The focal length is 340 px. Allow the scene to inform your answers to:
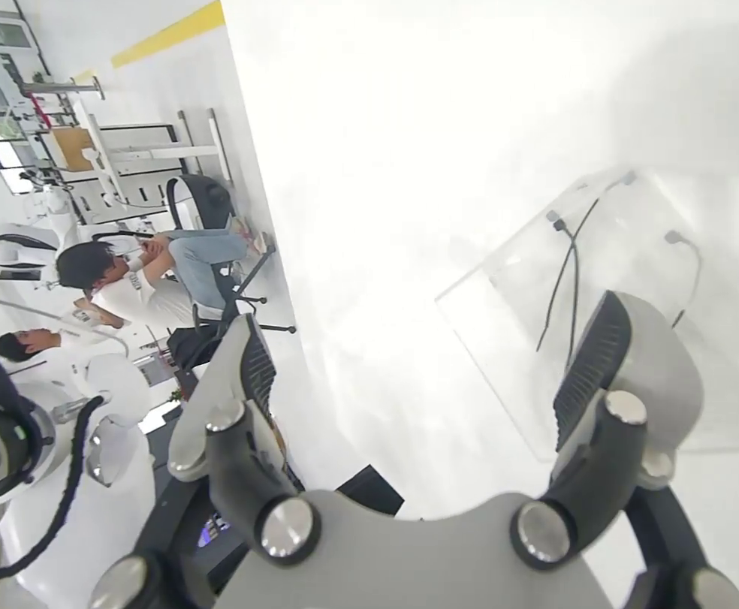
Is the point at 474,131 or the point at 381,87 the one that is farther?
the point at 381,87

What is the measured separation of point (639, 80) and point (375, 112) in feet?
0.481

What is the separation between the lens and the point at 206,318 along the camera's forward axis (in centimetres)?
231.9

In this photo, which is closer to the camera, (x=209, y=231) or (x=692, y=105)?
(x=692, y=105)

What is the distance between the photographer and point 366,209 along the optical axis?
25.0 cm

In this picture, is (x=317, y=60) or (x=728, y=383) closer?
(x=728, y=383)

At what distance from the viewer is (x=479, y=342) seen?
0.204 meters

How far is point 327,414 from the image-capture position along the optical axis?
1.627 ft

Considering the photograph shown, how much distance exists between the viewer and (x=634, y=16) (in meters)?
0.095

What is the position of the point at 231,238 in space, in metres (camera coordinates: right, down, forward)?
(-0.868, -0.435, 2.311)

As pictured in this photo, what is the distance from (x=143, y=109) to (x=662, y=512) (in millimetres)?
4414

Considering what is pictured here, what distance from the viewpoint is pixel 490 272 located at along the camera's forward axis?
0.179 m

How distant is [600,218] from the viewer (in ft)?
0.403

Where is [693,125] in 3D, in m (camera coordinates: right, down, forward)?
(0.105, -0.058, 0.091)

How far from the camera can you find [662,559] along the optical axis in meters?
0.061

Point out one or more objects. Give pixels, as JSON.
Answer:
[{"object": "clear plastic sheet", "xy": [502, 312]}]

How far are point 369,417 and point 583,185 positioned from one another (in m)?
0.321

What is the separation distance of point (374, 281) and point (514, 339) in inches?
5.04
